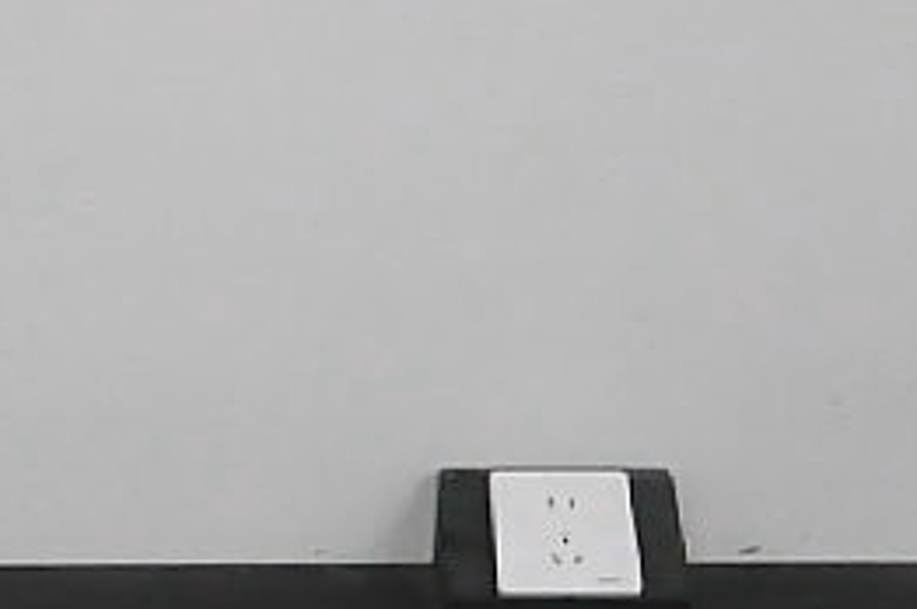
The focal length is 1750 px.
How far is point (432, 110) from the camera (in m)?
0.988
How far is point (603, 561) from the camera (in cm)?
102.1
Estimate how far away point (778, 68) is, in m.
0.980
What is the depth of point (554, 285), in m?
1.028
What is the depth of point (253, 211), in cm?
100.9
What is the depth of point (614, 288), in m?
1.028
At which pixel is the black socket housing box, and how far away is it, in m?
(519, 551), 1.026 m
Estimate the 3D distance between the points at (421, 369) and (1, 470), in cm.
26.6
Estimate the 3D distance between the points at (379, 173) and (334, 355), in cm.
11.5
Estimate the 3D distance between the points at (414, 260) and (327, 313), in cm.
6.1
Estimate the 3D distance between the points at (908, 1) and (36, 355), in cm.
54.1
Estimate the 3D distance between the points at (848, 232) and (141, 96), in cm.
41.9
